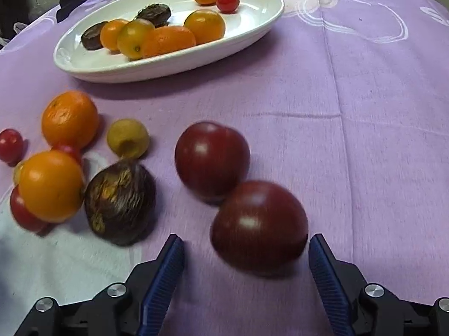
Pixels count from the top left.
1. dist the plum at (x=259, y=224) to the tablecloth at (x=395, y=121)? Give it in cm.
13.9 centimeters
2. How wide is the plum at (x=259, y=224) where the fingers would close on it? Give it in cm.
3.8 centimeters
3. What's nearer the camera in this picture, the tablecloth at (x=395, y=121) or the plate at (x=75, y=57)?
the tablecloth
